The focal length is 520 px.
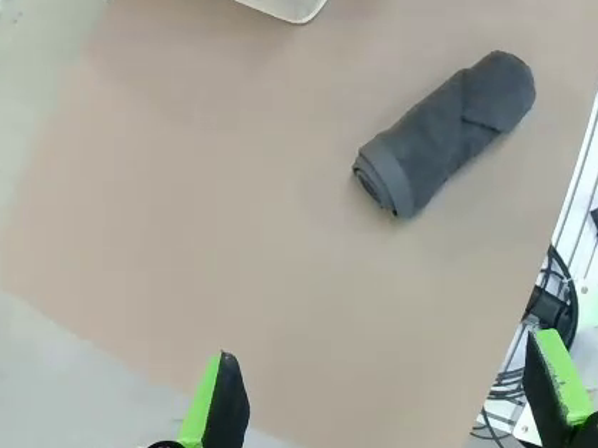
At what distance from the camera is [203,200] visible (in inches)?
21.67

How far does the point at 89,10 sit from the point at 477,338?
1.56m

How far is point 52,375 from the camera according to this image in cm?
140.2

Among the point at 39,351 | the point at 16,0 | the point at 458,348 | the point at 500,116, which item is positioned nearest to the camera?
the point at 500,116

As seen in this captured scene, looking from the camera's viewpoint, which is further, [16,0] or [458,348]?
[16,0]

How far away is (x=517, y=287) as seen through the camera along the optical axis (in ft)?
1.71

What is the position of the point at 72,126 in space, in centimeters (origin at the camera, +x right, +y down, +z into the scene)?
(-27.1, -11.4, 56.8)

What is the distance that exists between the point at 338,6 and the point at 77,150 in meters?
0.35

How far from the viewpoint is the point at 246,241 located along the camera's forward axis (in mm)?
544

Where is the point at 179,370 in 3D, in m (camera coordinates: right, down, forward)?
(-0.131, 0.159, 0.538)

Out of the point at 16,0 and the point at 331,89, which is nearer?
the point at 331,89

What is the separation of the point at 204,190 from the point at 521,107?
13.45 inches

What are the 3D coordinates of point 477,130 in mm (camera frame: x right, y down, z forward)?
(170, -89, 470)

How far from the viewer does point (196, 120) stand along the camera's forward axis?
0.56 m

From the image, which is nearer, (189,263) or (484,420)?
(189,263)

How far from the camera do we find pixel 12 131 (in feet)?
4.88

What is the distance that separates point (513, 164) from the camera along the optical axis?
532 millimetres

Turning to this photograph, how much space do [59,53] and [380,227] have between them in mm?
1414

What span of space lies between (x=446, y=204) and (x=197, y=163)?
271 millimetres

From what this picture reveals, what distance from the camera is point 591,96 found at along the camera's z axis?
1.745ft

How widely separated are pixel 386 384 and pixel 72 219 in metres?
0.39

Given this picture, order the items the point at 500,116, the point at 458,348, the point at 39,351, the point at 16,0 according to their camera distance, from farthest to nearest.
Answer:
the point at 16,0
the point at 39,351
the point at 458,348
the point at 500,116

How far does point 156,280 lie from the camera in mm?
547
